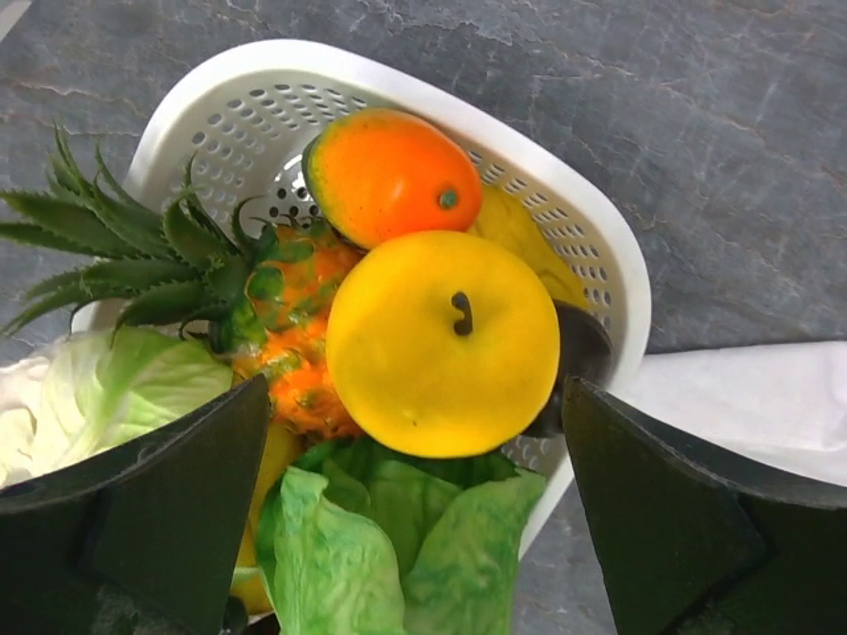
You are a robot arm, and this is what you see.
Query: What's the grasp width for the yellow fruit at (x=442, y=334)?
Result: approx. 7.4 centimeters
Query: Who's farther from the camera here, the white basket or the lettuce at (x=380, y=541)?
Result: the white basket
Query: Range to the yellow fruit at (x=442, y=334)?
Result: approx. 15.5 centimeters
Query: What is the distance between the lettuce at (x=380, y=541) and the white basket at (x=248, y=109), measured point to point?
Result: approx. 19.3 centimeters
